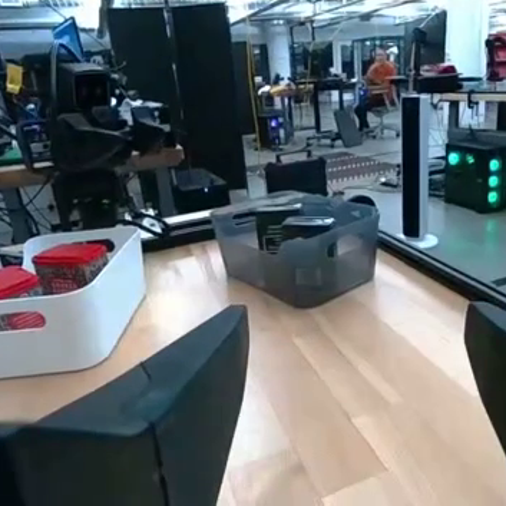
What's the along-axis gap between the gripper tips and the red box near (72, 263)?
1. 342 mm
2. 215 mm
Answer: 1
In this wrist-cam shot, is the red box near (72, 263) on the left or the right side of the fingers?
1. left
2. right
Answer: 1
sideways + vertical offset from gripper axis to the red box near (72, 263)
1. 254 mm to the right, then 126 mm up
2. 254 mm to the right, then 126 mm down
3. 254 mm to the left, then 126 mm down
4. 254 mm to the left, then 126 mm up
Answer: 3
